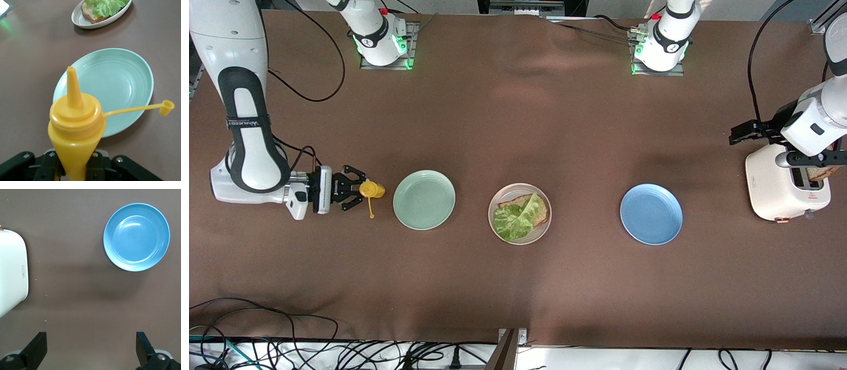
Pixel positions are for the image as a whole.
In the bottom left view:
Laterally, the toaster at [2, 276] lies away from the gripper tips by twenty-three centimetres left.
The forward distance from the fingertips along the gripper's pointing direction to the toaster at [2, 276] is twenty centimetres.
